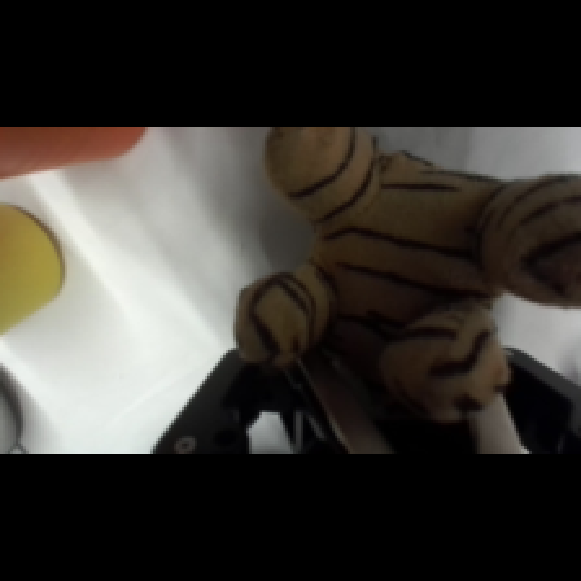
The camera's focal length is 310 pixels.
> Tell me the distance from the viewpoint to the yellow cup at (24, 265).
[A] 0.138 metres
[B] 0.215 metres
A
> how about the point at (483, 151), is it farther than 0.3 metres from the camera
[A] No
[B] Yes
A
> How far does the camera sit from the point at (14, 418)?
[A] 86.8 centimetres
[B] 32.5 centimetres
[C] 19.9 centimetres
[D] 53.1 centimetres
C
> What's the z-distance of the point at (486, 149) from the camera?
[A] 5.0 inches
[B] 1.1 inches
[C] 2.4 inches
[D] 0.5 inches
A
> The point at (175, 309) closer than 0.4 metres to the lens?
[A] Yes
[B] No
A
